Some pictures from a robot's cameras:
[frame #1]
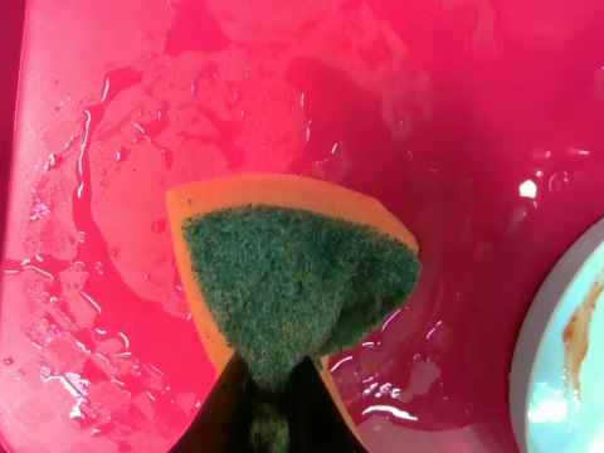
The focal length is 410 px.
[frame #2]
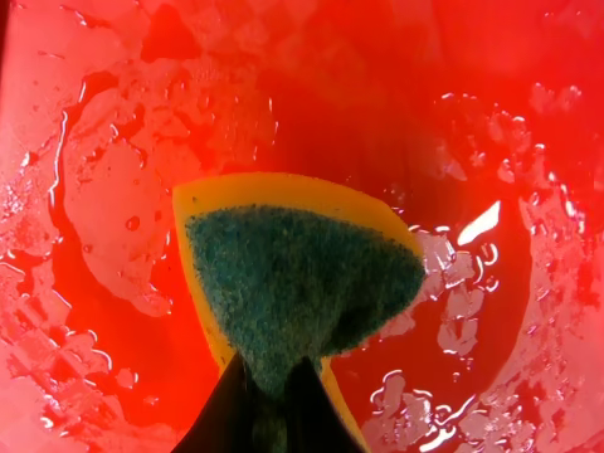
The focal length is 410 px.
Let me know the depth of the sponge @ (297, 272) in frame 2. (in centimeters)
8.4 cm
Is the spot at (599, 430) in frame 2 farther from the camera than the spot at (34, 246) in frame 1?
yes
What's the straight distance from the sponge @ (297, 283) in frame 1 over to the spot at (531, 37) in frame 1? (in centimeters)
15.6 cm
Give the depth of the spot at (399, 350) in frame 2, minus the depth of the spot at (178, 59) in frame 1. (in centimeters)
5.6 cm
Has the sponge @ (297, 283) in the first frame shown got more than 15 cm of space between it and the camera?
no
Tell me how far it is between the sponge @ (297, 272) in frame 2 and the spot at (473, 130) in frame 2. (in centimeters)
14.7 cm
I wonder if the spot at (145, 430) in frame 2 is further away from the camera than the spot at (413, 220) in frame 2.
no
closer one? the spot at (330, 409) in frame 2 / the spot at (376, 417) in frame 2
the spot at (330, 409) in frame 2
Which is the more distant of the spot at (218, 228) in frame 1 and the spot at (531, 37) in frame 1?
the spot at (531, 37) in frame 1
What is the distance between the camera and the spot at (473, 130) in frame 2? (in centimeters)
19.5 cm
